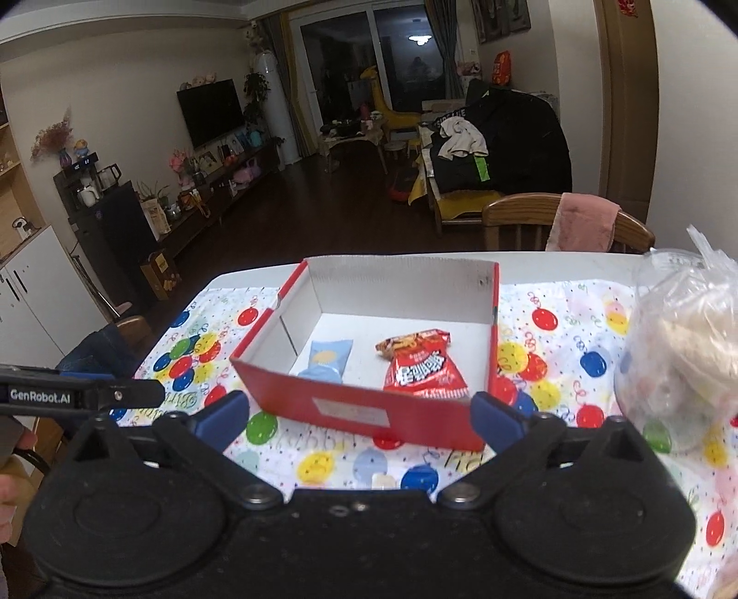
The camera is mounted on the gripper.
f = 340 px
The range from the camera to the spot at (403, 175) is 2.8m.
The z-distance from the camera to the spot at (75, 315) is 1.6m.
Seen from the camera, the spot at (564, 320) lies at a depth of 0.4m.
